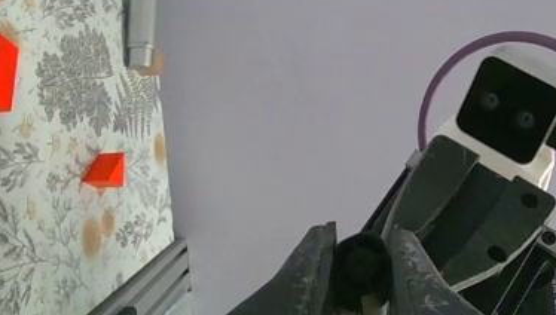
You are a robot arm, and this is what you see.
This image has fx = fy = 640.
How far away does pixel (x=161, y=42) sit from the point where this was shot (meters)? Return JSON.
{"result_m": 0.859}

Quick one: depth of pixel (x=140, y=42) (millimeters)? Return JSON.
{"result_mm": 734}

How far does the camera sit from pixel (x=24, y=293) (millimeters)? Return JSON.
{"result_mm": 516}

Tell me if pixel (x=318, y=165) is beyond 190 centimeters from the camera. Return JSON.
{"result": false}

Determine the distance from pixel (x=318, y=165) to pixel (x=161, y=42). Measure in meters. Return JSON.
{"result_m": 0.261}

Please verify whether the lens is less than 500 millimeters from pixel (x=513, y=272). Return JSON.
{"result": true}

